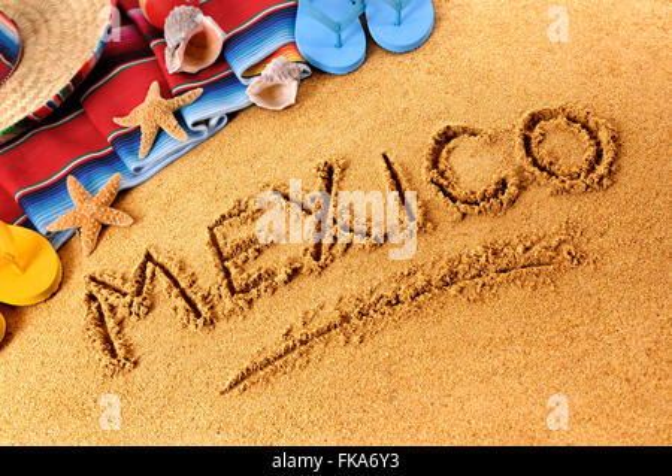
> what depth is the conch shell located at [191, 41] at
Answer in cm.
102.9 cm
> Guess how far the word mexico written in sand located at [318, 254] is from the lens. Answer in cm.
91.7 cm
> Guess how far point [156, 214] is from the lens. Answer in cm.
96.9 cm
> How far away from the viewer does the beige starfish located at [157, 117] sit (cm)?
98.2 cm
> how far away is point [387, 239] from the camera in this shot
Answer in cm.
91.0 cm
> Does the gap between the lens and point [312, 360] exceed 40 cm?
yes
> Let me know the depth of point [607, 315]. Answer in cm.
84.3 cm
